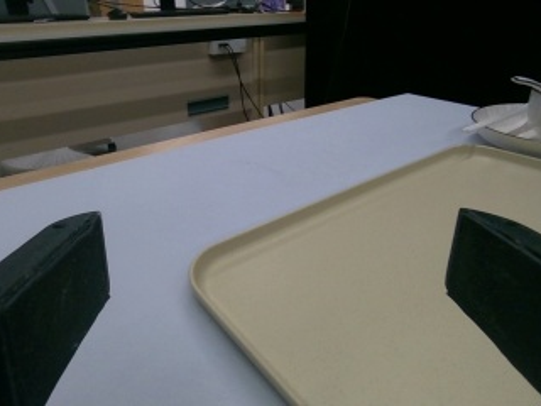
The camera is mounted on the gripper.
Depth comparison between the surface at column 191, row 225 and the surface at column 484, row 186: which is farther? Looks like the surface at column 484, row 186.
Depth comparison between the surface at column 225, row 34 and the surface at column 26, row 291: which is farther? Looks like the surface at column 225, row 34.
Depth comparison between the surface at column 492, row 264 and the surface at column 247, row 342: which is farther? Looks like the surface at column 247, row 342.
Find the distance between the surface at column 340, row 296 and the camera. Estimated at 0.229 m.
